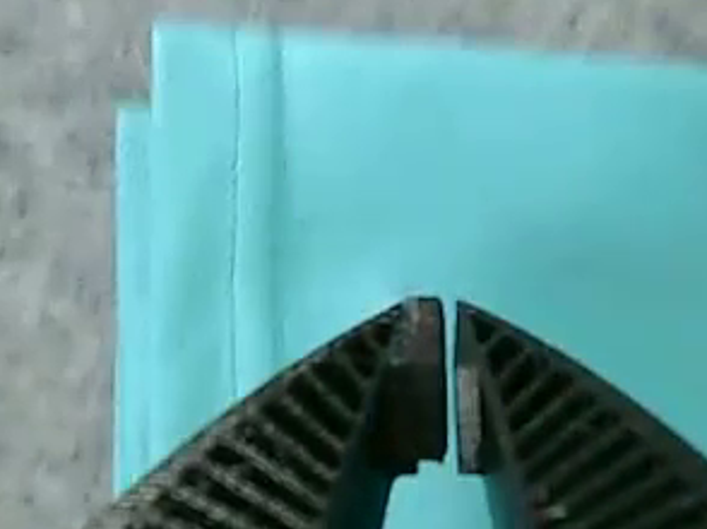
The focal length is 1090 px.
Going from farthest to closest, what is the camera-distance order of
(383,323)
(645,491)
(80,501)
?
(80,501) → (383,323) → (645,491)

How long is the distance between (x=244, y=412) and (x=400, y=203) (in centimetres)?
7.6

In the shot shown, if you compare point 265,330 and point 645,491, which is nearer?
point 645,491

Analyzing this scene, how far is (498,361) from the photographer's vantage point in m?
0.118

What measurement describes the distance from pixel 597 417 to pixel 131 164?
0.331ft

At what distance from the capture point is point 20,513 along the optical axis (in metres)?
0.173

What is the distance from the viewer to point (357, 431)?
10.6 cm

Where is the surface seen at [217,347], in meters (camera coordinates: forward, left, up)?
(0.175, 0.021, -0.013)

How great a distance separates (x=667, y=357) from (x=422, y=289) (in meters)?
0.042

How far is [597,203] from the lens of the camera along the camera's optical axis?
17.9cm

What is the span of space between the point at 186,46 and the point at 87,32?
0.016 metres

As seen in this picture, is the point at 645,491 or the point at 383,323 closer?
the point at 645,491

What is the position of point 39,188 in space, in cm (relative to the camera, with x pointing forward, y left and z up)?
(17.9, 4.9, 1.2)

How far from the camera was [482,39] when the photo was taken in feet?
0.607

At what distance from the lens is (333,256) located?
0.178 meters

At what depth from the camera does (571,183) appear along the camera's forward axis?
0.180m

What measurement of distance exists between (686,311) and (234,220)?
0.247 ft

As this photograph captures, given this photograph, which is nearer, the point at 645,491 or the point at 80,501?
the point at 645,491

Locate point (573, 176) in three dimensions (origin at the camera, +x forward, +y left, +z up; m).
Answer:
(0.180, -0.037, 0.014)

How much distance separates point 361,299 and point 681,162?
5.9cm

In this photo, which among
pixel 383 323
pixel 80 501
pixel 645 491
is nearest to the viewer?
pixel 645 491

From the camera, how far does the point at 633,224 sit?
0.179 meters

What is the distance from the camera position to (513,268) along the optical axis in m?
0.178
